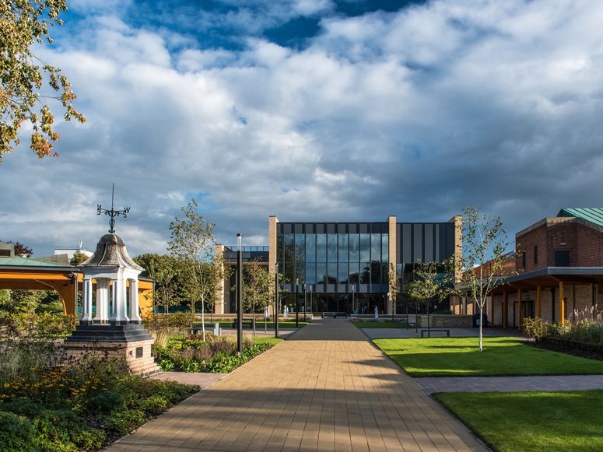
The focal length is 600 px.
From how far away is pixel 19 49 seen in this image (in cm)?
1204

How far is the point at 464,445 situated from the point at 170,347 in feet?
43.5

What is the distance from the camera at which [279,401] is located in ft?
36.9

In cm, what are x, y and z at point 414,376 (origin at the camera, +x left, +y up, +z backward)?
(-286, -380, -1501)

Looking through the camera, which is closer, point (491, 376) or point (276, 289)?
point (491, 376)

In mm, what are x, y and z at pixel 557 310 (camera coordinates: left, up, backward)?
(-15573, -5158, -35811)

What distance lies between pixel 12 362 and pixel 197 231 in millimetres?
16749

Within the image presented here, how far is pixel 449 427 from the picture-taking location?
889cm

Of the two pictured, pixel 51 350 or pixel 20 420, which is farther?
pixel 51 350

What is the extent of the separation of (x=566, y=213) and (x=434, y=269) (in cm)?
1143

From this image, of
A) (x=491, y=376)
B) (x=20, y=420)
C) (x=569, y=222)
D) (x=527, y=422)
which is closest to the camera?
(x=20, y=420)

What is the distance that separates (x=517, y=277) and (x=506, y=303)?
11113 mm

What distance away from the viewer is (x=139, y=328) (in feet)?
51.1

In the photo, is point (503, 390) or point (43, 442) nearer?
point (43, 442)

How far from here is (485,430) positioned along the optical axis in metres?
8.51

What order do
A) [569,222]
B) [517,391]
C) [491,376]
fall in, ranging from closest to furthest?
[517,391], [491,376], [569,222]

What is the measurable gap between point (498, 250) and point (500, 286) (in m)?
19.8

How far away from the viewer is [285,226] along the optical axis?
74.8 meters

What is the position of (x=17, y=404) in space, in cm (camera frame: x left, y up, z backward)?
(416, -261, -884)

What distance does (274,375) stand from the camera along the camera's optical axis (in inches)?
601

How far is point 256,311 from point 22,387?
6351cm

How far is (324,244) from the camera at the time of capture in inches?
2929

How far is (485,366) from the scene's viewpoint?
55.4ft
